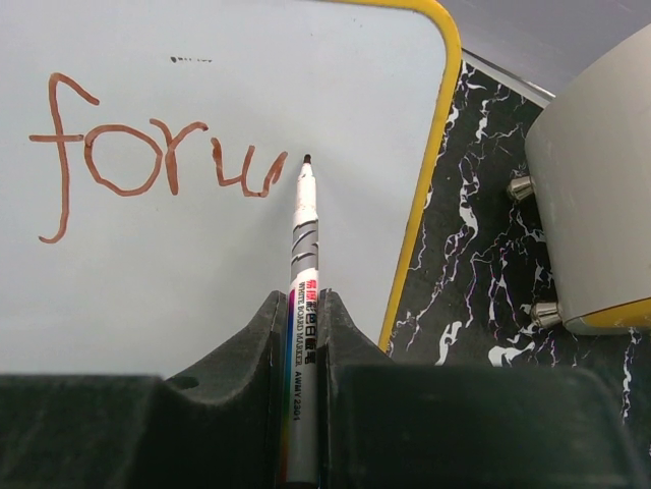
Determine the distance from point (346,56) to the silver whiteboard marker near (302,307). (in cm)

They're about 10.2 centimetres apart.

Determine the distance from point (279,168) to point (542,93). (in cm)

They're about 42.4 centimetres apart.

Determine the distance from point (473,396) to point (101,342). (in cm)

They're about 25.2 centimetres apart.

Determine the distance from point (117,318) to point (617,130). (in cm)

They're about 32.4 centimetres apart.

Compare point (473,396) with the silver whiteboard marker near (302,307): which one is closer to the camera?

point (473,396)

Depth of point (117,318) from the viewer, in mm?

Maybe 233 millimetres.

